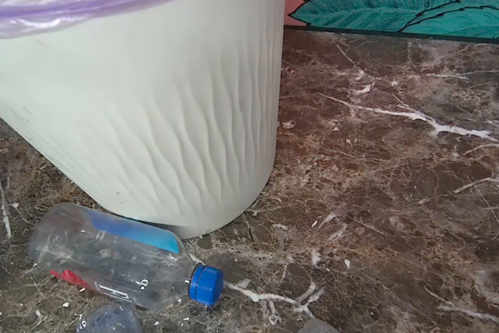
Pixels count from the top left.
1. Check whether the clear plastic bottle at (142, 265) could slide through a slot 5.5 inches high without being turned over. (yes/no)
Yes
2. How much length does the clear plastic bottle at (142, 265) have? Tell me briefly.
Somewhere around 7.2 inches.
